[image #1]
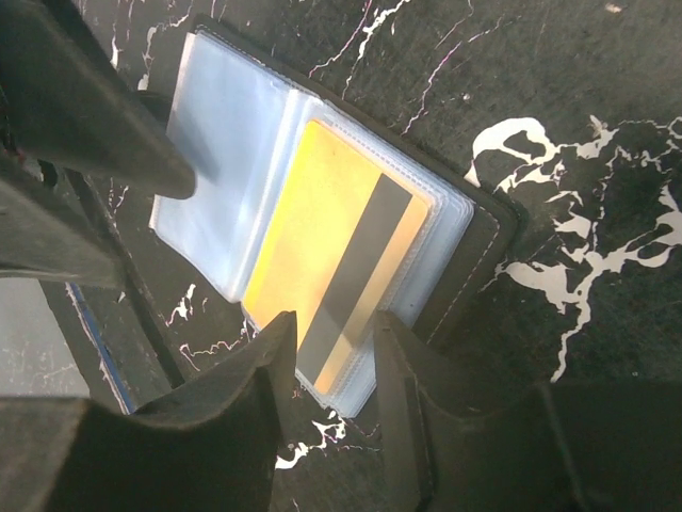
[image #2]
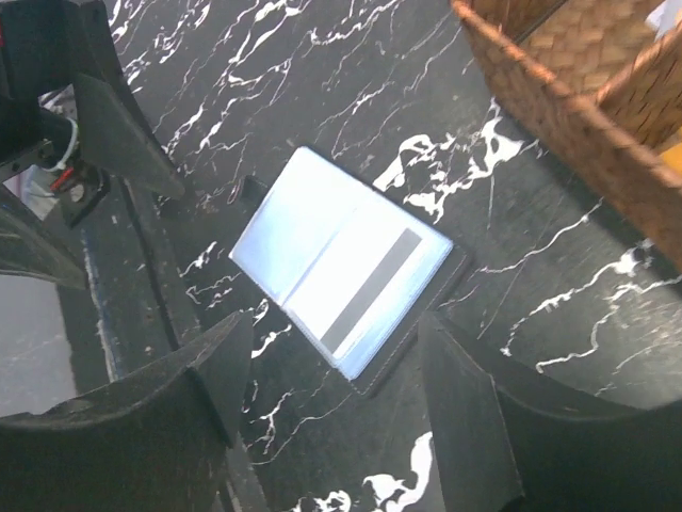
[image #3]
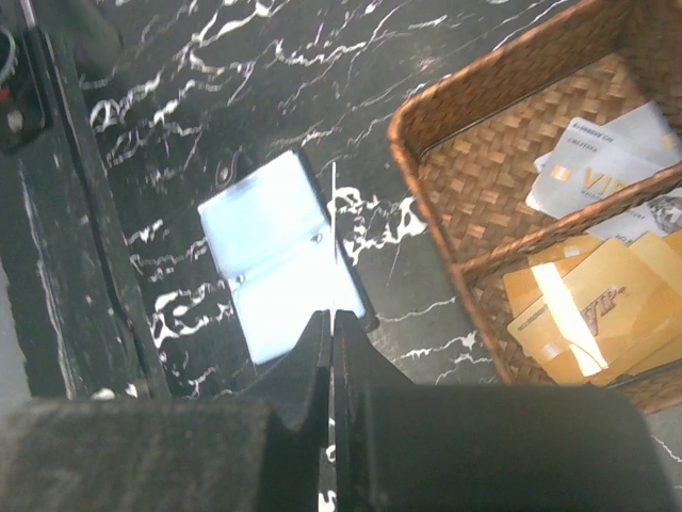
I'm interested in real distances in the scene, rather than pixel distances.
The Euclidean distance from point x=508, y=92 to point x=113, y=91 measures 36.3 cm.
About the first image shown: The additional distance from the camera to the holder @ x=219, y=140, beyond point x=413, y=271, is 4.7 cm.
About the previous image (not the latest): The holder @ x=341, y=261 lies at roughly 28.7 cm from the camera.
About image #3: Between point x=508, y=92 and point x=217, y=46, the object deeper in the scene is point x=217, y=46.
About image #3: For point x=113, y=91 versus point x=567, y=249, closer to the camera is point x=567, y=249.
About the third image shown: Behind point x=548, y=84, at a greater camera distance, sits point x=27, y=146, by 17.7 cm.
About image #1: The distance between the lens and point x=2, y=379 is 56.0 cm.
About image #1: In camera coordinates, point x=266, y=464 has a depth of 7.8 cm.
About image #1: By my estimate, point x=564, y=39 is 11.3 cm from the camera.
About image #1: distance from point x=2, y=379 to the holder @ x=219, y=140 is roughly 55.8 cm
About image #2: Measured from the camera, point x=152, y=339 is 38.2 cm away.
